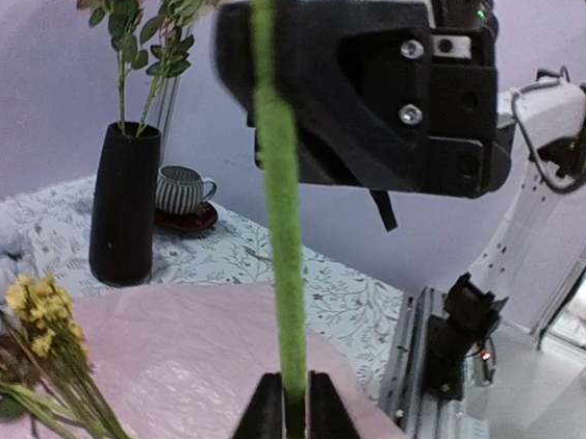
Q: Which of the black vase seen at [123, 206] or the stem seen at [280, 222] could be slid right, as the camera sees it, without getting any closer to the other?
A: the stem
Q: If the black vase seen at [123, 206] tows the stem seen at [280, 222] behind it, which way is the pair heading in the image, left or right?
A: left
Q: When painting this scene from back to front, would the stem seen at [280, 222] be painted after the black vase seen at [123, 206]?
A: yes
